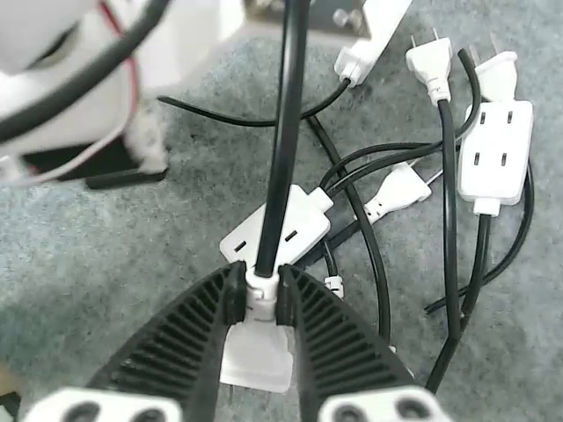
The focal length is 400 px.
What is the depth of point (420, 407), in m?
0.075
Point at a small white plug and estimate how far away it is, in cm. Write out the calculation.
Pixel: (428, 61)
Edge pixels: (408, 67), (450, 68)
Span in the image = √((450 − 408)² + (68 − 67)²) = 42 px
True span ≈ 2.2 cm
Distance from the camera = focal length × true span / span in the image = 400 × 2.2 / 42 = 21.0 cm
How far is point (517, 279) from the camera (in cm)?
20.3
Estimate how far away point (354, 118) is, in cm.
22.3
